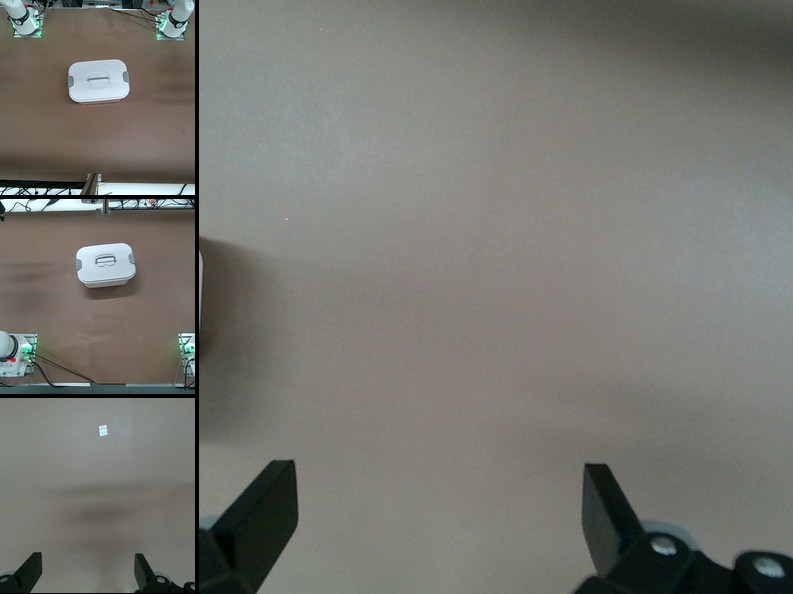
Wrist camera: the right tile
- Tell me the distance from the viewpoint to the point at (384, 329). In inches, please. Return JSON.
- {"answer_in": 23.3}
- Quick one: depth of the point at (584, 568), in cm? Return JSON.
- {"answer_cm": 63.3}
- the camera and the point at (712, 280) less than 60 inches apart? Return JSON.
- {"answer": true}
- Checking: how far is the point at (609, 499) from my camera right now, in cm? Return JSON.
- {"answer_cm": 12.6}
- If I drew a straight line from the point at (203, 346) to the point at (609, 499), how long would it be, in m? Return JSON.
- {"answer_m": 0.608}
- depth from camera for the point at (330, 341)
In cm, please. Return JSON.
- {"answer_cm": 59.3}
